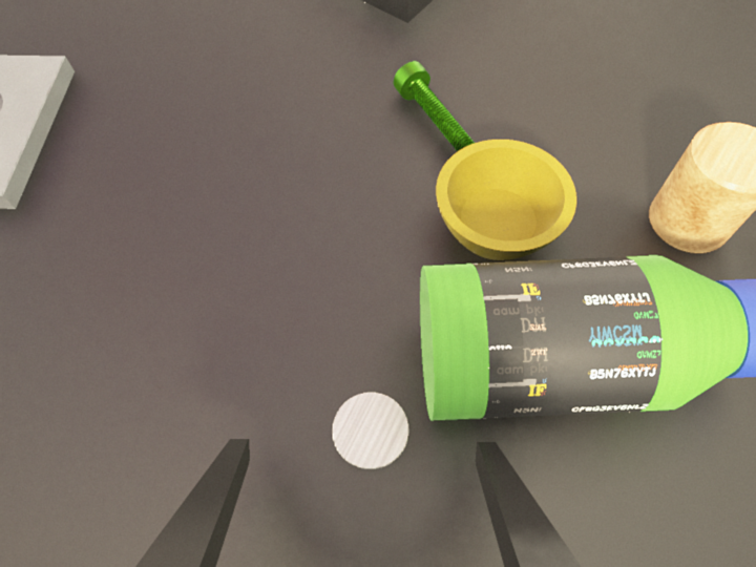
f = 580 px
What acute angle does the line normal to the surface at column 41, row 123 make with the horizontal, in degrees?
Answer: 1
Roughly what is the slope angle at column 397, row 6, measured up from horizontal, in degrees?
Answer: 90
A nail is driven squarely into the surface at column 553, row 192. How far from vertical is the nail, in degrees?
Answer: 71
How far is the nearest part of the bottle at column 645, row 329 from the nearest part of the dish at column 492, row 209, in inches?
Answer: 0.4
